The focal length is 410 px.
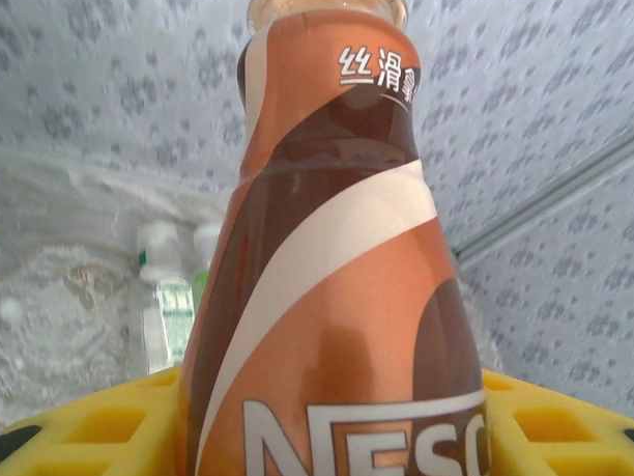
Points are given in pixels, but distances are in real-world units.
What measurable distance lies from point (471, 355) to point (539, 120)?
65.1 centimetres

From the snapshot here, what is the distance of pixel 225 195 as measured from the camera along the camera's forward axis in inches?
22.14

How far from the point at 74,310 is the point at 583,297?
77.7cm

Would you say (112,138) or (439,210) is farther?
(439,210)

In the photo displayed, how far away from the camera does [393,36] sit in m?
0.07

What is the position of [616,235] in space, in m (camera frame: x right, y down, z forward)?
(0.517, -0.004, 0.685)

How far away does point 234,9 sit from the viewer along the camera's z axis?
0.37 metres

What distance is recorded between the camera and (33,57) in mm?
366

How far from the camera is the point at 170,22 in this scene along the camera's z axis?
1.203ft

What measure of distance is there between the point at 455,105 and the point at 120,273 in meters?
0.45

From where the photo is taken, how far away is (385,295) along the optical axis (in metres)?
0.06

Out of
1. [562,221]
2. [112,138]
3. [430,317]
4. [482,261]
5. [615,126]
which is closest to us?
[430,317]

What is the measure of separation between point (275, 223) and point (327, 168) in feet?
0.04

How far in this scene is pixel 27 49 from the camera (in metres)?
0.36

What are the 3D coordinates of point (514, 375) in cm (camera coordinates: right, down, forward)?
(38.7, 27.0, 78.7)

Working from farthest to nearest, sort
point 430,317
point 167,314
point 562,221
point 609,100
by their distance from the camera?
point 562,221
point 609,100
point 167,314
point 430,317

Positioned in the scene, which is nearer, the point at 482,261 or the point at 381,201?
the point at 381,201

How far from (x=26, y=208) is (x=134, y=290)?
0.13m

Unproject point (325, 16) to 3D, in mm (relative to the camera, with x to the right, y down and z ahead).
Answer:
(1, -38, 69)

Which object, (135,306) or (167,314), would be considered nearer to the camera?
(167,314)

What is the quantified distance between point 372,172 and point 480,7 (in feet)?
1.50

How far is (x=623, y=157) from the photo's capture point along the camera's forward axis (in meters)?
0.68

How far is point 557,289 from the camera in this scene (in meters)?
0.75
